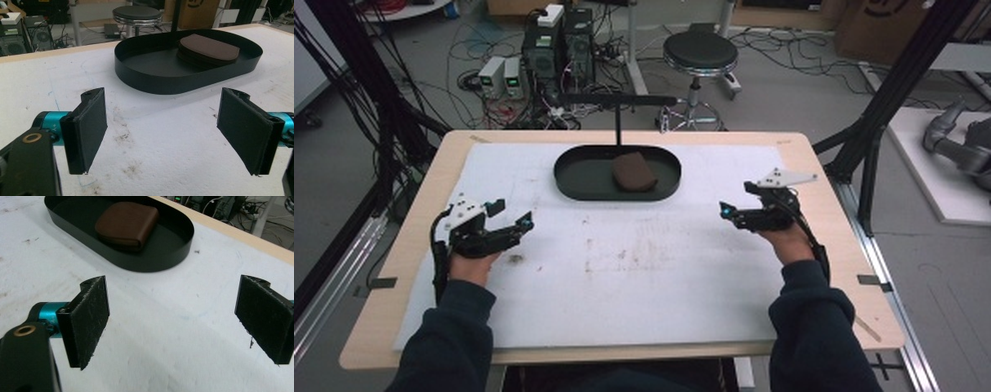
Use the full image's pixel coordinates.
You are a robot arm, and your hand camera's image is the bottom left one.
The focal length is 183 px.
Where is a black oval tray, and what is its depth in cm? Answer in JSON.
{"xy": [165, 259], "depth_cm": 25.1}
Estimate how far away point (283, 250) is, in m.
0.321
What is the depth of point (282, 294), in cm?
25.2
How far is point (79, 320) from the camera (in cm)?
7.6
